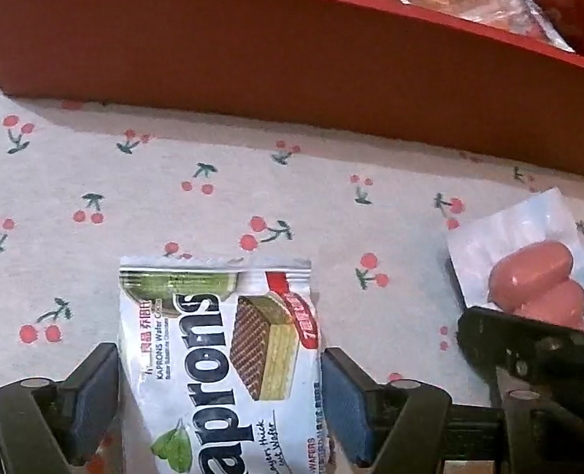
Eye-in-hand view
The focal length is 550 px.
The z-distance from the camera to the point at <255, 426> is 139 mm.
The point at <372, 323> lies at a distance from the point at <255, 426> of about 64 mm.
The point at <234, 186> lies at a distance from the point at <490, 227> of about 98 mm.
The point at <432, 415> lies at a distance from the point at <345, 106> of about 131 mm.
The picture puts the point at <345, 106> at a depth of 197 mm.
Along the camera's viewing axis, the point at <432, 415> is 94 mm out.
